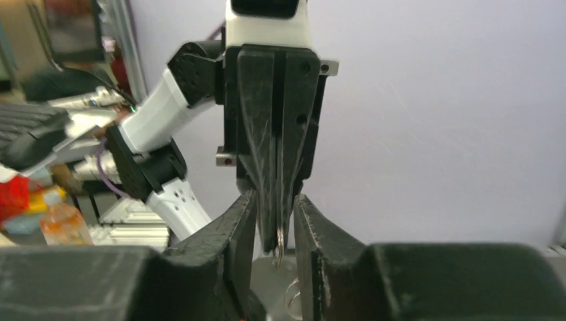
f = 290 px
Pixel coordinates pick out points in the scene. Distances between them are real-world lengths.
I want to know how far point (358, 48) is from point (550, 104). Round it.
17 in.
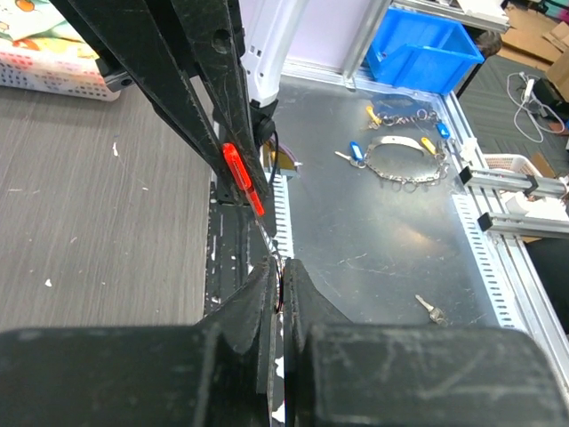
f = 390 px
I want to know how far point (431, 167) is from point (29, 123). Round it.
28 in.
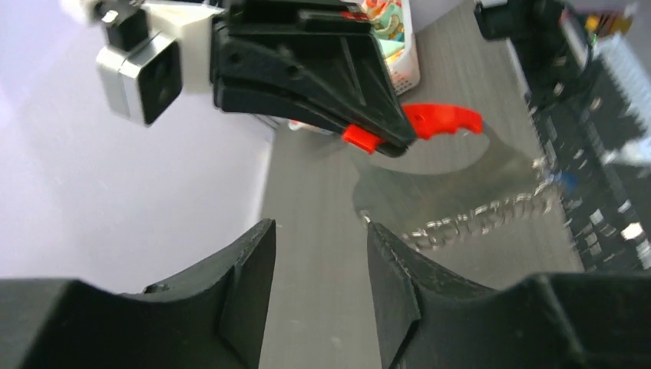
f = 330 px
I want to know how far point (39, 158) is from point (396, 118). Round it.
30 in.
